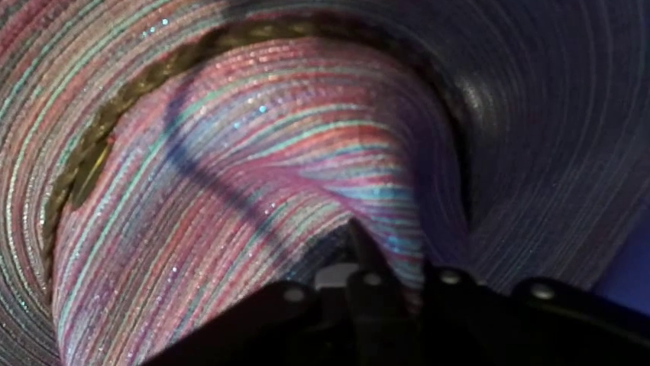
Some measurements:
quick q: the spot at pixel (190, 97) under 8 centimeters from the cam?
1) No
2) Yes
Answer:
1) No
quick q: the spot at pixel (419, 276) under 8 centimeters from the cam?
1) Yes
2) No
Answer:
2) No
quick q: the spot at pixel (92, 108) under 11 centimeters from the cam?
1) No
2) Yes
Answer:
1) No
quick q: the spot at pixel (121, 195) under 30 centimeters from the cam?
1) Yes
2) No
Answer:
1) Yes
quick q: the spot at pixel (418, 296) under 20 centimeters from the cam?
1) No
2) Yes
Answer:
2) Yes
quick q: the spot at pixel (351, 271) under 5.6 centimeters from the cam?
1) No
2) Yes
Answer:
1) No
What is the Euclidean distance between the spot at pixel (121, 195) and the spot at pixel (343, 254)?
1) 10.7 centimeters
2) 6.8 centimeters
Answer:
2) 6.8 centimeters
